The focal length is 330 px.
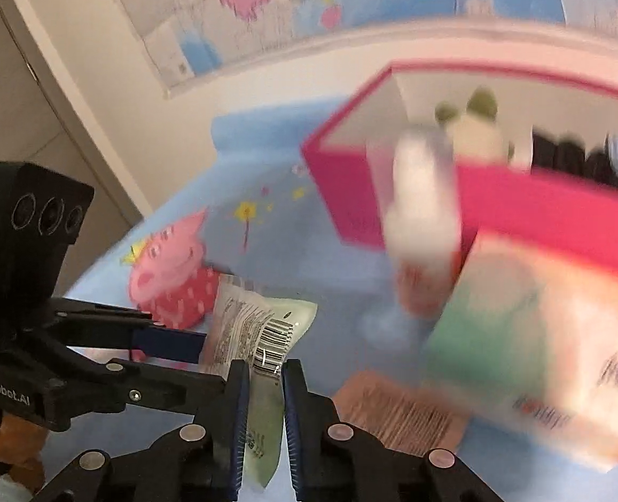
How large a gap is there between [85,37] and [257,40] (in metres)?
0.74

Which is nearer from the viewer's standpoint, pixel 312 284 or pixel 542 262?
pixel 542 262

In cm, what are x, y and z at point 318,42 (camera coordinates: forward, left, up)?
(38.0, -2.2, 28.2)

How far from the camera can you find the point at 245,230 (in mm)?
343

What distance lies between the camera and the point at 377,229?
248 mm

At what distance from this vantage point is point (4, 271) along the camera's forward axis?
0.10m

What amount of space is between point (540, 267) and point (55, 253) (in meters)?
0.26

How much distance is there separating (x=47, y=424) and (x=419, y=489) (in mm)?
114

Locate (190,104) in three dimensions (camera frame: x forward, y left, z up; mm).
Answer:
(657, 253, 337)

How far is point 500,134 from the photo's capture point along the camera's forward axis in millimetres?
249

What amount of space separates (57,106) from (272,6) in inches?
46.11

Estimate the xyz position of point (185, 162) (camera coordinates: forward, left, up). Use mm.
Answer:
(872, 346, 262)

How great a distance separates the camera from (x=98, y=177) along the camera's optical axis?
1.18m

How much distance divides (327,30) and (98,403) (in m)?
0.45

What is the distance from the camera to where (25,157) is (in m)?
0.92

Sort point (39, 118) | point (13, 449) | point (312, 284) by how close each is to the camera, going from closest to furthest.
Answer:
point (13, 449) < point (312, 284) < point (39, 118)

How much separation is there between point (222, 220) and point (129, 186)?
117.5 cm

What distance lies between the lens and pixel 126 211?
1.31 metres

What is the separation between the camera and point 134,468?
56mm

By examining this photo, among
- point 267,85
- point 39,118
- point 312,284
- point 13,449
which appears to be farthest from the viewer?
point 39,118

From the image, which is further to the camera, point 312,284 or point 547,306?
point 312,284

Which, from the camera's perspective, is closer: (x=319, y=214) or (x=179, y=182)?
(x=319, y=214)

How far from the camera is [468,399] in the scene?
134 millimetres
